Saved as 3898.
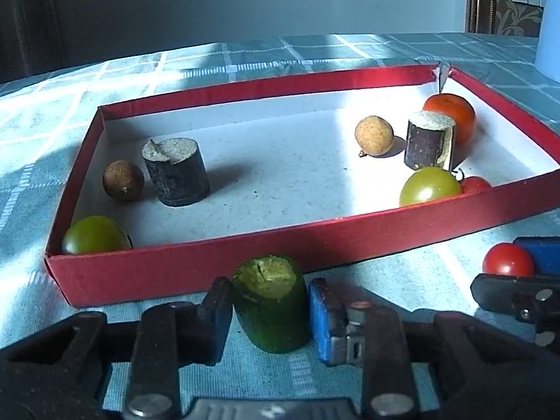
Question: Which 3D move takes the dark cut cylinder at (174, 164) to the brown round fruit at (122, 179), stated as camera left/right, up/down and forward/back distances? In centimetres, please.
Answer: left by 3.5 cm; down by 0.8 cm; forward by 0.9 cm

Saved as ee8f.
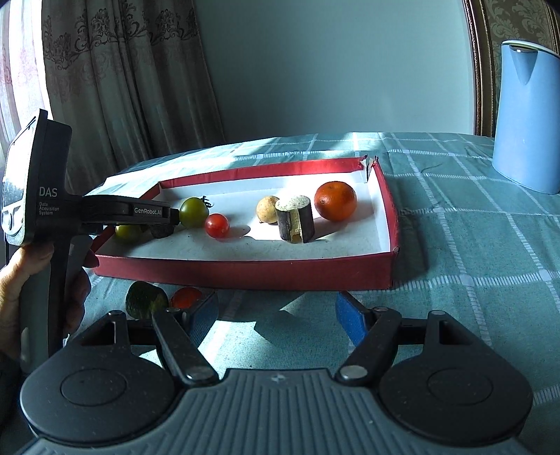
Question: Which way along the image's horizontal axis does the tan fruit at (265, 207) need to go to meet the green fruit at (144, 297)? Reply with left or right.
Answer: left

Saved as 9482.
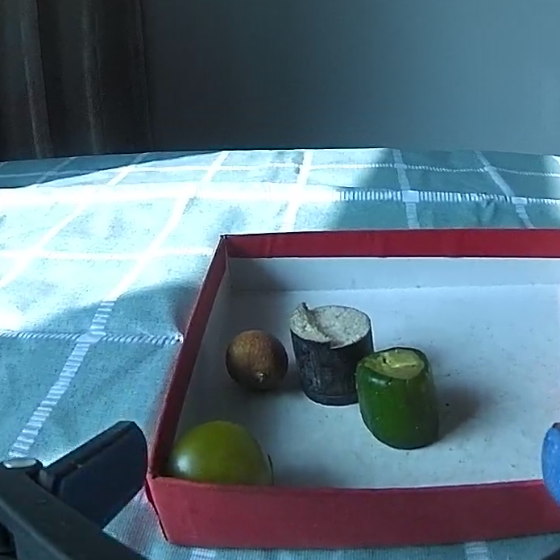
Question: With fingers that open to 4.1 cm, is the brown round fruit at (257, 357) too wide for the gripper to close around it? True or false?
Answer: false

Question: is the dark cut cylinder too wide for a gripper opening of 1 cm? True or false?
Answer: true

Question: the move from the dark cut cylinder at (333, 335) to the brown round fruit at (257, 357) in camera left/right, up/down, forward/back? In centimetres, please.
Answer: left by 3.2 cm; down by 1.0 cm; forward by 0.4 cm

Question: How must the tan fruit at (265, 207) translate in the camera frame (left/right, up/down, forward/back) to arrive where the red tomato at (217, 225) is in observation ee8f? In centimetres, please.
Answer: left by 5.0 cm; down by 1.8 cm; back by 0.3 cm

